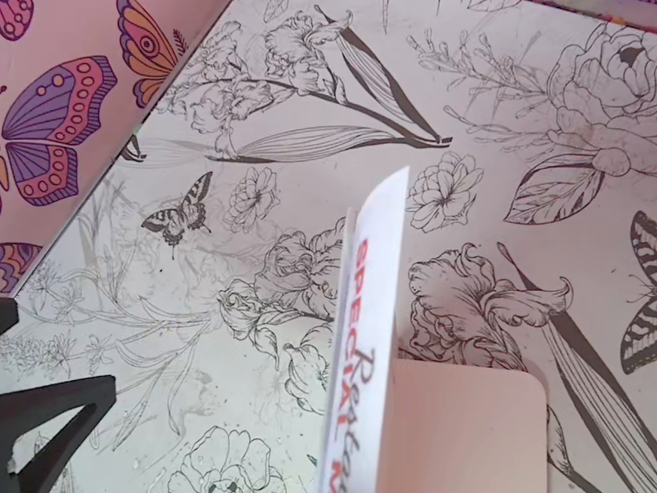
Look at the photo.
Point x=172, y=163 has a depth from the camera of 543 mm.
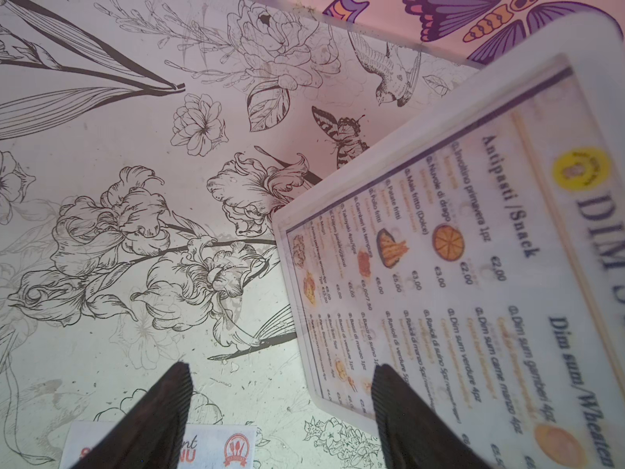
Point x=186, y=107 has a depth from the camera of 254 mm.
